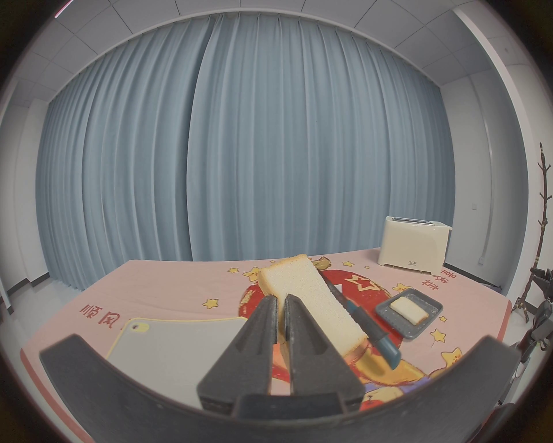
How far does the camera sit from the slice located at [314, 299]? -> 3.2 inches
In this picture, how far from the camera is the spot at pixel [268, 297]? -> 3.0 inches
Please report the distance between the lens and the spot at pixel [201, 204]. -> 36.3 inches
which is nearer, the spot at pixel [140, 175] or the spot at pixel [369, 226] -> the spot at pixel [140, 175]
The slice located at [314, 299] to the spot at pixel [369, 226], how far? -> 50.9 inches
